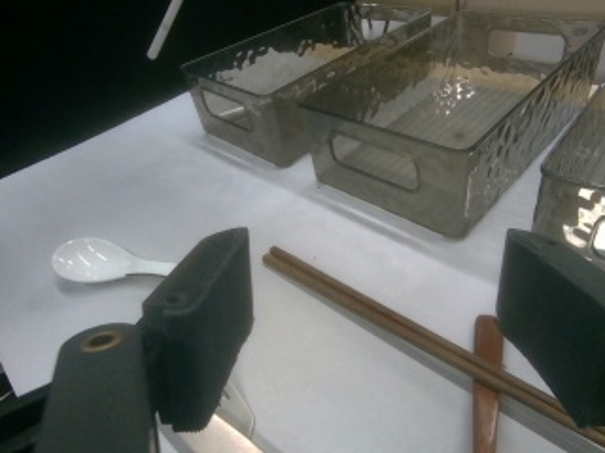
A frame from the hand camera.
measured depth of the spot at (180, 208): 15 in.
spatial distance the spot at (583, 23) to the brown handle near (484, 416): 15 in.
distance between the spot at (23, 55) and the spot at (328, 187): 20 in.
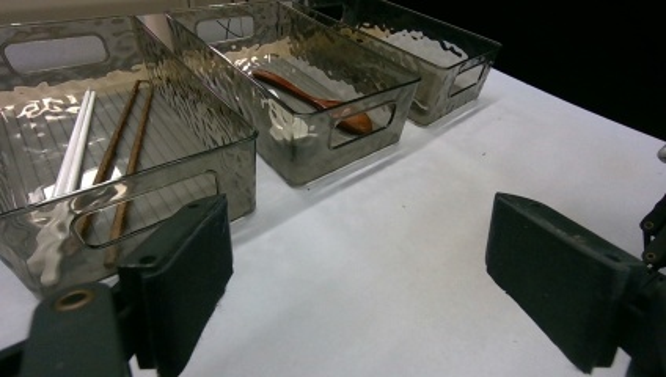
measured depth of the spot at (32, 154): 12 in.
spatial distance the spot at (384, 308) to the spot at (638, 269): 7 in.
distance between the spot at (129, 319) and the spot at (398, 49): 16 in.
